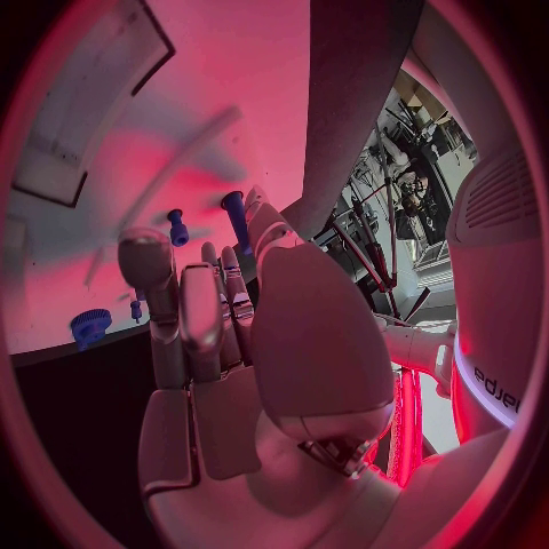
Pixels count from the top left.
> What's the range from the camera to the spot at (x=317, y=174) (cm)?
20.1 centimeters
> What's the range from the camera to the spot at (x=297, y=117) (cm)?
9.5 centimeters
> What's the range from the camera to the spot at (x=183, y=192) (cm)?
9.3 centimeters
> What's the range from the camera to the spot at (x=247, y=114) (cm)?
7.5 centimeters
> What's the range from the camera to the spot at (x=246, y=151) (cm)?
9.7 centimeters
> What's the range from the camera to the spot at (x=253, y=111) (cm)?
7.5 centimeters
